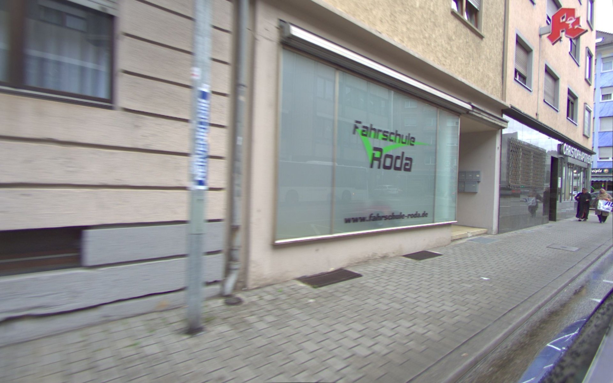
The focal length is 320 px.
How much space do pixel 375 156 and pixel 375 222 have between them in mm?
1143

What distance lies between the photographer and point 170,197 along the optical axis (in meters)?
3.36

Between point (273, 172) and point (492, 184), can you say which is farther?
point (492, 184)

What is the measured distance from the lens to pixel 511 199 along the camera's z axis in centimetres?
1023

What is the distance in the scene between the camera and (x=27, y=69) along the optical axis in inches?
123

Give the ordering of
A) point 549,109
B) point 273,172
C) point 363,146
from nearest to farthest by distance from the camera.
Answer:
point 273,172 < point 363,146 < point 549,109

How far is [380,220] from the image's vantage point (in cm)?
583

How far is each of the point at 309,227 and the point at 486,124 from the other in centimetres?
684

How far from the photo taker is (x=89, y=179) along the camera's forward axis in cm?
290

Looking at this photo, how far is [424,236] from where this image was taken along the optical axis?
6.90m

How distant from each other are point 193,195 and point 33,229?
1.39m

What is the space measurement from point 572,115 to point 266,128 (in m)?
19.2

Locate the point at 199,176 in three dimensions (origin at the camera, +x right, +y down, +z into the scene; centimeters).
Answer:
(-95, -10, 291)

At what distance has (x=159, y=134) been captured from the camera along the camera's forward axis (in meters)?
3.30

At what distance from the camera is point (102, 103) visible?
3.20 metres

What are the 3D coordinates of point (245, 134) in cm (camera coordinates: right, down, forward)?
(-74, -66, 408)

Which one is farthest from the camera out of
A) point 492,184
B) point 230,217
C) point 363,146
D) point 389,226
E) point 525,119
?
point 525,119

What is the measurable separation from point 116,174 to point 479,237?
8.67 meters

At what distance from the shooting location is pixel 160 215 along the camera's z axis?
3.33 metres

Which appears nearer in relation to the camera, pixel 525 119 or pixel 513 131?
pixel 513 131

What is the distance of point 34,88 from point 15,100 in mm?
403

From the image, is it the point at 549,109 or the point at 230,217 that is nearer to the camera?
the point at 230,217

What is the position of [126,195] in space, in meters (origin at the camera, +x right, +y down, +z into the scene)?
(-1.73, 0.07, 3.11)
